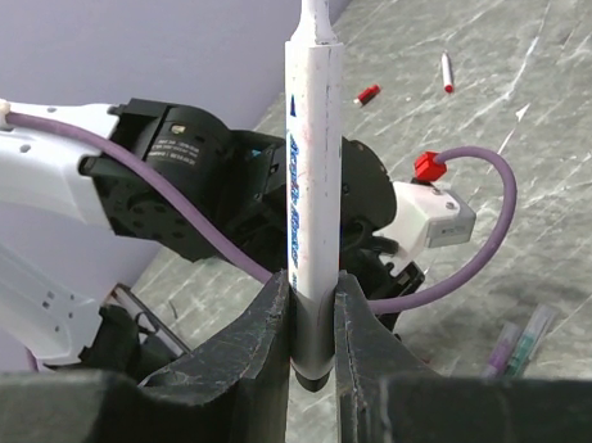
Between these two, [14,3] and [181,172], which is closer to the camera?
[181,172]

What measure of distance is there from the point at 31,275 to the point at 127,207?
0.824 feet

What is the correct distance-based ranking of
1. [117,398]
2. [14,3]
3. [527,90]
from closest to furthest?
1. [117,398]
2. [527,90]
3. [14,3]

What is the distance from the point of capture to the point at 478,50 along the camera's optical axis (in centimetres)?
63.9

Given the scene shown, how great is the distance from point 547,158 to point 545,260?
0.377 feet

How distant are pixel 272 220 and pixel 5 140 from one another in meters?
0.16

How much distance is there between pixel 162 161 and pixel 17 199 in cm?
10.3

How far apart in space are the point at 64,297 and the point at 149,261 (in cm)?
38.7

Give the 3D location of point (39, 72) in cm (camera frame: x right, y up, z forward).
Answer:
(-36.6, 21.3, 74.4)

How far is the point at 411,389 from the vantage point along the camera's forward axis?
3.3 centimetres

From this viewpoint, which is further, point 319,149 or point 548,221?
point 548,221

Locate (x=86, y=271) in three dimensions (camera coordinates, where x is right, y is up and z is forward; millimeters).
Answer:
(-339, -82, 843)

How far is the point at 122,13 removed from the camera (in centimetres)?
79.1

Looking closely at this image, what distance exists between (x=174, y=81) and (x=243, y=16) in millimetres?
178

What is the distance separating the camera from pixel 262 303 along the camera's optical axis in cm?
11.6

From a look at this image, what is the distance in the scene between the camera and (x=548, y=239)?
16.62 inches

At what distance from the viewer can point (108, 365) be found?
53.9 centimetres

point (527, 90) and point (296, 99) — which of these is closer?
point (296, 99)

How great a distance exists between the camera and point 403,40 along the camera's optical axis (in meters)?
0.77

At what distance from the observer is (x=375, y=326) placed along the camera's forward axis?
0.327ft

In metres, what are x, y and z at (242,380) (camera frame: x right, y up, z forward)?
(-0.008, -0.023, 0.073)

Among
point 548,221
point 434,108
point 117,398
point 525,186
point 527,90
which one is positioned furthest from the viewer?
point 434,108

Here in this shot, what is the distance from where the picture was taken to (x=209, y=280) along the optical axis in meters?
0.72
